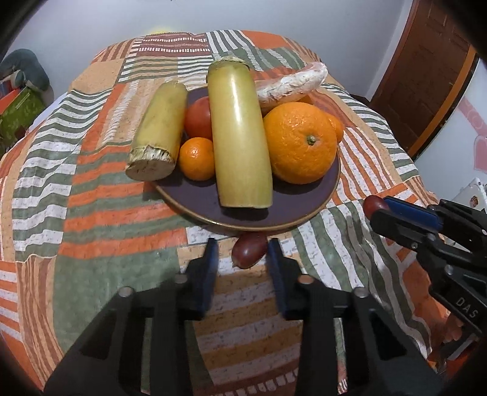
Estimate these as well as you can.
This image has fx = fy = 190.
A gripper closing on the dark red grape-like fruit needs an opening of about 2.0 centimeters.
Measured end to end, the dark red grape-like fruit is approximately 3.0 centimeters.
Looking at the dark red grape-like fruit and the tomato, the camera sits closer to the dark red grape-like fruit.
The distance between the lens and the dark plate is 13.7 centimeters.
